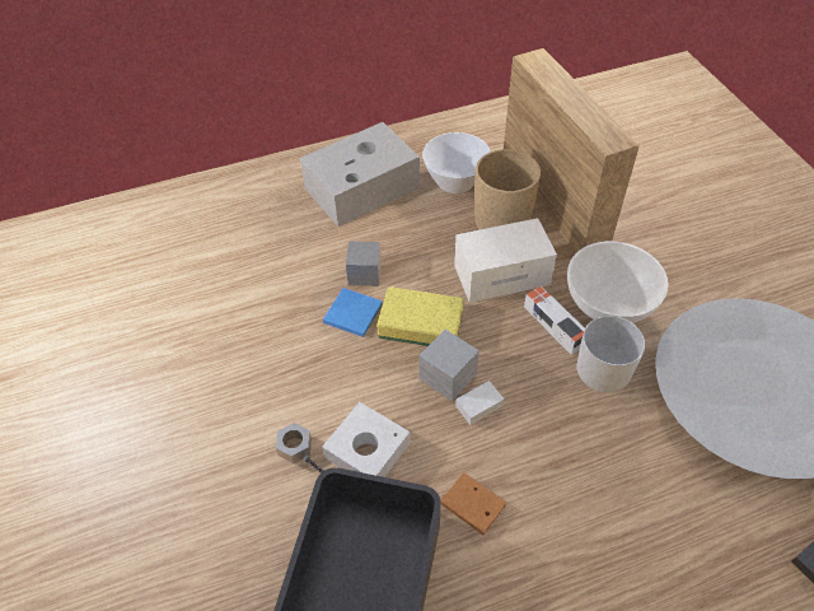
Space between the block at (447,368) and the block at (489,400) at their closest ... 0.9 cm
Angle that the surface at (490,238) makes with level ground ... 0 degrees
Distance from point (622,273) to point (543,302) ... 13.1 cm
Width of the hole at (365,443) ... 3.1 cm
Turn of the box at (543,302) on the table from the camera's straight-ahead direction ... 33 degrees
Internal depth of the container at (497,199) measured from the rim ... 9.7 cm
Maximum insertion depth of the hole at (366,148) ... 1.2 cm
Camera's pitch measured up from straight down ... 38 degrees
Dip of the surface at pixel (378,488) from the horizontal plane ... 89 degrees
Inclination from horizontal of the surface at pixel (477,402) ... 0 degrees
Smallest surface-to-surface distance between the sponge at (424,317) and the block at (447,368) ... 0.5 cm
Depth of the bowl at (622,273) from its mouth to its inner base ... 5.2 cm
